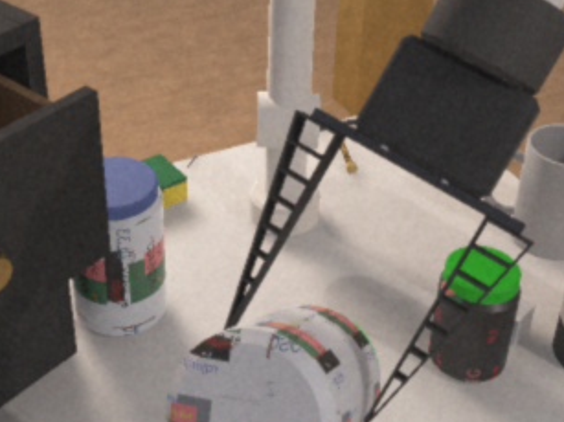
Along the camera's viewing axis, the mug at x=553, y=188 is 994 mm out.
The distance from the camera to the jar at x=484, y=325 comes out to 857 mm.
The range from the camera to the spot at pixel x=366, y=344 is 571 mm.
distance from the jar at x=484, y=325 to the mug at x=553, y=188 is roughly 204 mm
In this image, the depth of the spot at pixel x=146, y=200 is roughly 854 mm.
